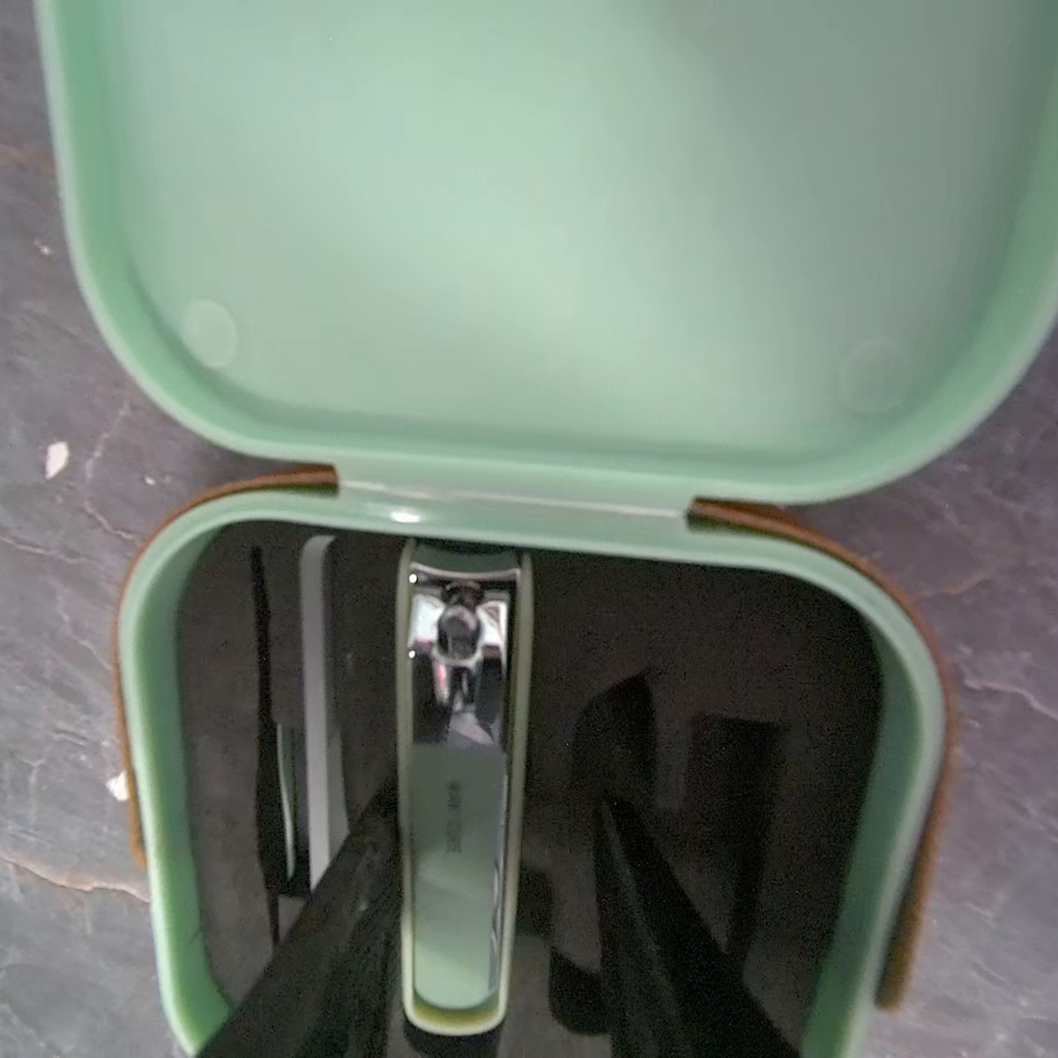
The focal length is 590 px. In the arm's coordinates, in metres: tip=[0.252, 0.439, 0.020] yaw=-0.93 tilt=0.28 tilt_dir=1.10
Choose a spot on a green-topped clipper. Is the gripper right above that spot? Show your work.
Green-topped clipper: pixel (463, 733)
Spot straight below the gripper: (506, 853)
Offset right in the image ~ -0.006 m
Offset up in the image ~ 0.024 m
Image right, in the arm's axes = (cos(yaw), sin(yaw)) = (cos(-0.93), sin(-0.93)) = (0.598, -0.802)
Image up, in the arm's axes = (-sin(yaw), cos(yaw)) = (0.802, 0.598)
Move = offset right * image right + offset up * image up = -0.006 * (0.598, -0.802) + 0.024 * (0.802, 0.598) = (0.016, 0.019) m
Target = tip + move = (0.252, 0.439) + (0.016, 0.019) = (0.268, 0.458) m
Length of the move = sqrt(0.016**2 + 0.019**2) = 0.025 m
Lined up (within 0.02 m)? 0.025 >= 0.02, so no
